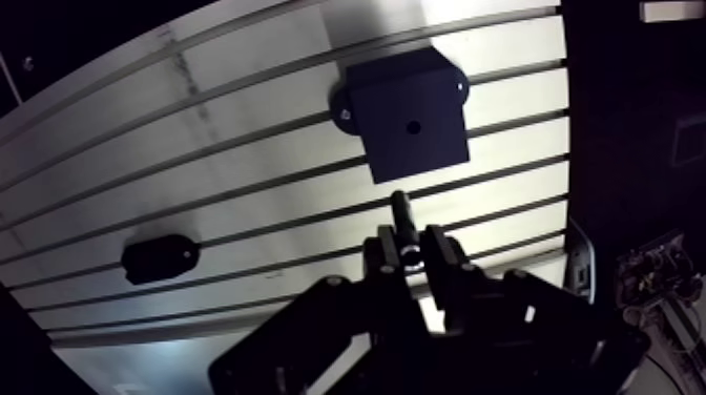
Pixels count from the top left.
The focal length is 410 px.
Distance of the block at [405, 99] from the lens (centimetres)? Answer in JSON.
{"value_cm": 26.2}

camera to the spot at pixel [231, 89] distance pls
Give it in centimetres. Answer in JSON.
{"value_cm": 33.2}

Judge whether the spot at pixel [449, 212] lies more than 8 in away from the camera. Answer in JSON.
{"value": true}

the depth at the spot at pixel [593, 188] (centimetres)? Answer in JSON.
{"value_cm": 151.0}

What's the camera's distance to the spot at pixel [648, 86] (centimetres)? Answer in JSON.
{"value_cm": 124.7}

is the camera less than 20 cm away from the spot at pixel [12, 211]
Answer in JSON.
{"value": false}

